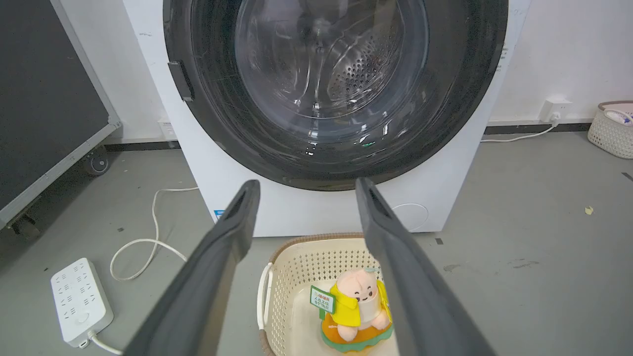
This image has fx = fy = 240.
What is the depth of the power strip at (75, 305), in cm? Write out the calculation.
Physical size ≈ 10.9 cm
Opposite edges: (57, 313), (104, 294)
Size in the image = √((104 − 57)² + (313 − 294)²) = 51 px
Depth = focal length × physical size / size in the image = 240 × 10.9 / 51 = 51.3 cm
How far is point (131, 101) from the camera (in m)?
1.011
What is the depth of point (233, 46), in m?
0.389
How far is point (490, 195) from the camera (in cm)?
77.8
